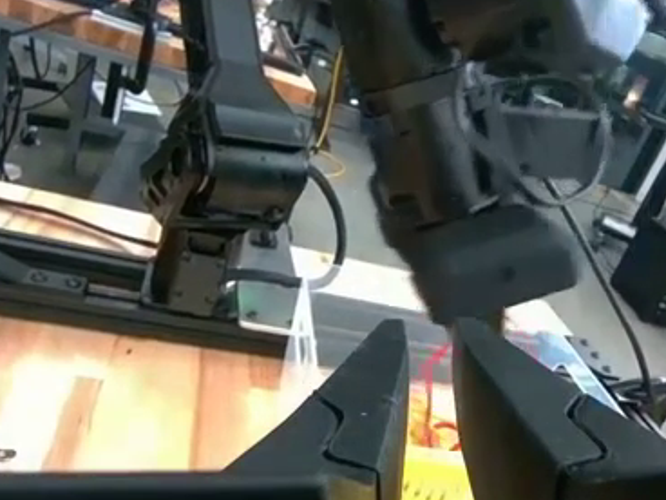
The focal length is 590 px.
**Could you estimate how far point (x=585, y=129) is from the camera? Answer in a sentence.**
The camera sees point (x=585, y=129) at a depth of 26.4 centimetres.

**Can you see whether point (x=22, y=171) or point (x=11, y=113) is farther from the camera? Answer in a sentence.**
Of point (x=22, y=171) and point (x=11, y=113), the camera is farther from point (x=22, y=171).

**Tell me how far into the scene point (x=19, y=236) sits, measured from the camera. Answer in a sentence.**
Point (x=19, y=236) is at a depth of 42.6 centimetres.

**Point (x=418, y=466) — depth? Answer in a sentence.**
In camera coordinates, point (x=418, y=466) has a depth of 29.3 centimetres.

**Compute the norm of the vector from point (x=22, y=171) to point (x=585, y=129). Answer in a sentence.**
The distance of point (x=22, y=171) from point (x=585, y=129) is about 228.7 centimetres.

